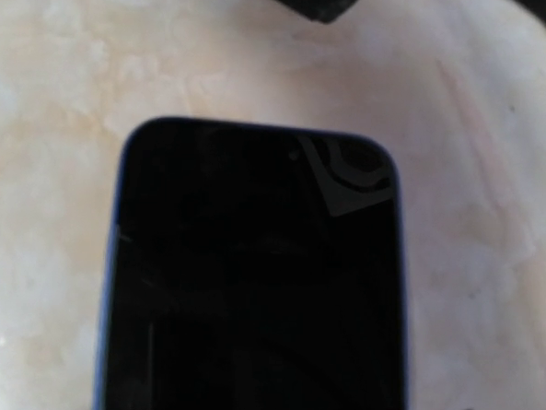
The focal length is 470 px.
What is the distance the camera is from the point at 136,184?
109mm

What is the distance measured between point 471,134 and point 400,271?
0.057 metres

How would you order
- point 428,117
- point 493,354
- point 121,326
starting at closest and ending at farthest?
point 121,326 → point 493,354 → point 428,117

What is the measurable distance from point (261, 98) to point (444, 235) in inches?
2.58

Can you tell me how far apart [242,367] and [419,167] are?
7.7 cm

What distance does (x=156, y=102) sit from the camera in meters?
0.126

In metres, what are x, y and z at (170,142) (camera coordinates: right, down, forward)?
(-0.025, -0.015, 0.113)

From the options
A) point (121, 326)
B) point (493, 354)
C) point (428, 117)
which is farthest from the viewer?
point (428, 117)

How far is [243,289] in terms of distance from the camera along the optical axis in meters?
0.105

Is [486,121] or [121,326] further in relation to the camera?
[486,121]

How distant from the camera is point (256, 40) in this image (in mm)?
139

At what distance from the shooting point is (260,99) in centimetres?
13.3

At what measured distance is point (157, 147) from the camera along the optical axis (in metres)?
0.112

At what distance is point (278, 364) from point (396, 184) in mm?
55

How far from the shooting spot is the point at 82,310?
0.105 meters

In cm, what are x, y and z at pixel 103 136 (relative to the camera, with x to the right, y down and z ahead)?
(-4.5, -1.8, 12.0)

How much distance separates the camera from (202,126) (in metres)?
0.116

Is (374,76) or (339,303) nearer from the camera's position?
(339,303)

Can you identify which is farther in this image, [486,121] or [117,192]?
[486,121]

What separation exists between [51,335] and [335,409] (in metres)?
0.068

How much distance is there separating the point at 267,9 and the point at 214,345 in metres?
0.104

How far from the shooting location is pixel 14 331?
0.100 metres

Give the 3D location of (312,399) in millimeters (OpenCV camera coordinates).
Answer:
(9, 43, 100)
